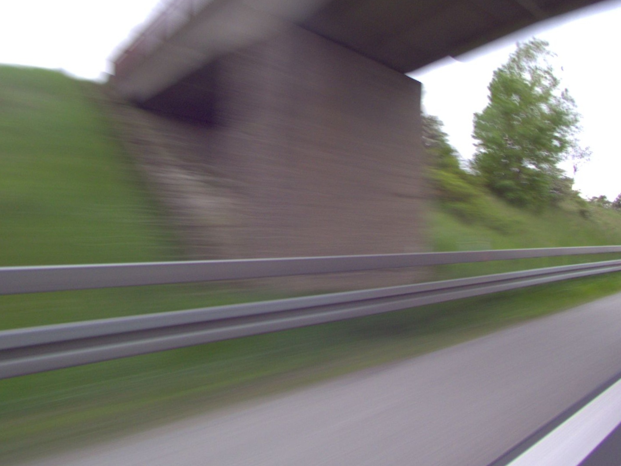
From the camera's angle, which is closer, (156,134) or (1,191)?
(1,191)

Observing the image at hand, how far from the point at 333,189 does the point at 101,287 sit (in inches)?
240

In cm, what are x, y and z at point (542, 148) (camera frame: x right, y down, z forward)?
(1466, -516, 2833)

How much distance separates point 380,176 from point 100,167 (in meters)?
6.34

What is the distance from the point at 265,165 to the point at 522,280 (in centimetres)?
547

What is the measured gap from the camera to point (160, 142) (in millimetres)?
13705

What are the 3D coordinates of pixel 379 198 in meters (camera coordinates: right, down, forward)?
(1.58, -0.76, 10.14)

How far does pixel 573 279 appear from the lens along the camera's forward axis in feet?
41.0

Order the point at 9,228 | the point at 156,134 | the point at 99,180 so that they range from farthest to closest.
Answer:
the point at 156,134
the point at 99,180
the point at 9,228

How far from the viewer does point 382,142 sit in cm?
1016

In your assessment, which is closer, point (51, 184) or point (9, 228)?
point (9, 228)

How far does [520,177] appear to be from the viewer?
107 ft

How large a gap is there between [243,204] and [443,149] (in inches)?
825

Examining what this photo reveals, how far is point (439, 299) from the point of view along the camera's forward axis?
6.66m

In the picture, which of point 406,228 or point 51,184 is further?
point 406,228

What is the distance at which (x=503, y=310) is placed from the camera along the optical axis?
28.0 feet

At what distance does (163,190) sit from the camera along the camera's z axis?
10956 millimetres

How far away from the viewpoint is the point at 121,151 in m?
11.6

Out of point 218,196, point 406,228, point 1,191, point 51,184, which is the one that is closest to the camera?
point 1,191

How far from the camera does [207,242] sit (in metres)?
9.30

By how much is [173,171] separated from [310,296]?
19.6 ft

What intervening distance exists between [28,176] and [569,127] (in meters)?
33.6

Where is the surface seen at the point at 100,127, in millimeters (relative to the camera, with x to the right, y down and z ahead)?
(-5822, -2802, 11953)
